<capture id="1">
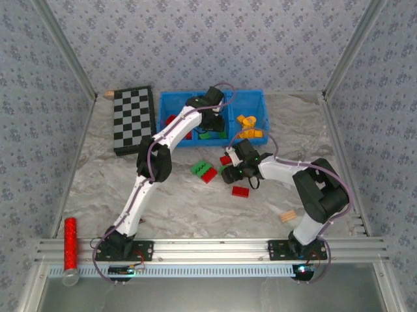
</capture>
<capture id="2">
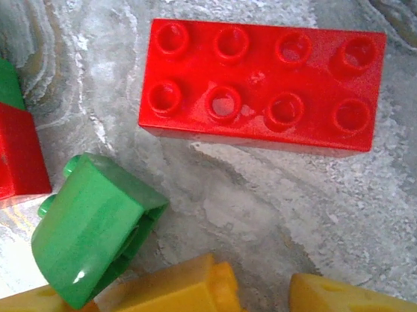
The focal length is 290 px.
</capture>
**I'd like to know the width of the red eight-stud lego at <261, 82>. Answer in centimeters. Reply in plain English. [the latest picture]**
The true width of the red eight-stud lego at <261, 82> is 3.1 cm.

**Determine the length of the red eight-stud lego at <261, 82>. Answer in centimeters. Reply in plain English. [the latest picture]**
Tip to tip, the red eight-stud lego at <261, 82> measures about 6.3 cm.

